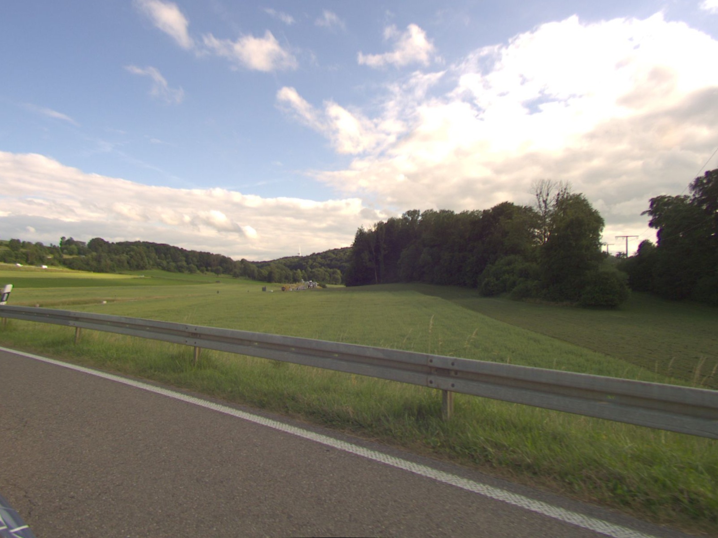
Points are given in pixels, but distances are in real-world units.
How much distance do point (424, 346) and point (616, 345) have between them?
21.6m

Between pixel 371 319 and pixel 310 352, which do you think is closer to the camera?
pixel 310 352

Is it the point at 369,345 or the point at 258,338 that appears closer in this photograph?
the point at 369,345

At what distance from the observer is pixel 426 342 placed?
45.3 metres

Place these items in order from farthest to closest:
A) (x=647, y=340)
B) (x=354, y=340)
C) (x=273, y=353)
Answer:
(x=647, y=340)
(x=354, y=340)
(x=273, y=353)

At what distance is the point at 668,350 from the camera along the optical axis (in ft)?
149

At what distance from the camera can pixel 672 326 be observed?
2529 inches

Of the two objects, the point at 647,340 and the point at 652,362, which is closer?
the point at 652,362

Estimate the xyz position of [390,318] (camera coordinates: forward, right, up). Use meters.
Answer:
(70.21, 4.89, -7.46)

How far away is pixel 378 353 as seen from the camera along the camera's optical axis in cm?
3866

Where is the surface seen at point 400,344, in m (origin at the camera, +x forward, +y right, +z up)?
(44.11, 3.97, -7.21)

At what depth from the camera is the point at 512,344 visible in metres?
43.5

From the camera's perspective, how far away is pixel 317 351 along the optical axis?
40322 mm

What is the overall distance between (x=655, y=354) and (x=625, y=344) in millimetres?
5473

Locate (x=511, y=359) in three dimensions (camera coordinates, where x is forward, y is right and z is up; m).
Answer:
(36.31, 12.08, -7.03)

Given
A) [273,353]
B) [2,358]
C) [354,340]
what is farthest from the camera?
[354,340]

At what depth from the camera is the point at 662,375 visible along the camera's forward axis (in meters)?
34.9

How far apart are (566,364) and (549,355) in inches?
165

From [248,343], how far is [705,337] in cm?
5117

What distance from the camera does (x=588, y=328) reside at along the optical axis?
63666 millimetres

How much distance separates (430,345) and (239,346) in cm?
1837

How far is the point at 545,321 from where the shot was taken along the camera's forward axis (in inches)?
2863

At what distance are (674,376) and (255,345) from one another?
33.7 meters
